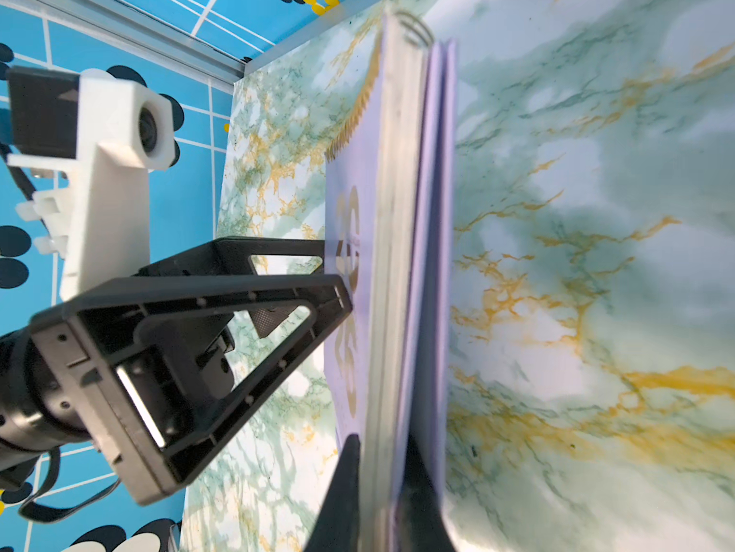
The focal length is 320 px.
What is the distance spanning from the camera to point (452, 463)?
0.559 feet

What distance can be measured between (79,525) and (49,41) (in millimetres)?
594

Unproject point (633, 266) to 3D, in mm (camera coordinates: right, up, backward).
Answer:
(99, 3, -120)

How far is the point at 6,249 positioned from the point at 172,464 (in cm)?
44.5

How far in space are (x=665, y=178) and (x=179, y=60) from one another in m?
0.514

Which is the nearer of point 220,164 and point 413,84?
point 413,84

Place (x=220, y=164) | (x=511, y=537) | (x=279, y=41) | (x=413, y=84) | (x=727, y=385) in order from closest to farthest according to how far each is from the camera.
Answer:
(x=413, y=84)
(x=727, y=385)
(x=511, y=537)
(x=279, y=41)
(x=220, y=164)

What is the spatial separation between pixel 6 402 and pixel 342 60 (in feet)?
0.918

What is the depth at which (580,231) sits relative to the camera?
0.133 m

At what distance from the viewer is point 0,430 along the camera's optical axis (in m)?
0.138

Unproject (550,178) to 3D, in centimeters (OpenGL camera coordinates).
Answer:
(8.1, 4.0, -14.2)

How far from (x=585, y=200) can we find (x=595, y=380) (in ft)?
0.220

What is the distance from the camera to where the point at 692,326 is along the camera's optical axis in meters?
0.108

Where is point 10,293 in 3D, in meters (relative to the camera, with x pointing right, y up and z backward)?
(-0.418, -0.018, -0.378)

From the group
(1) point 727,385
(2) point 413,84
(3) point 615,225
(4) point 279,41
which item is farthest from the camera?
(4) point 279,41

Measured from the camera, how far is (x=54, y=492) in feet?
1.492

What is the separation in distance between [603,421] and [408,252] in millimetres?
118

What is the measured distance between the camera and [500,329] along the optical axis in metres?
0.155

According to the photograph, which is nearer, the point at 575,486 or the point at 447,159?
the point at 447,159

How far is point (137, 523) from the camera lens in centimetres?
53.0

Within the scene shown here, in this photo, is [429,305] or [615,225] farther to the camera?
[615,225]

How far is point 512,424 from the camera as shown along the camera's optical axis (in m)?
0.149

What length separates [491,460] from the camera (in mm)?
156
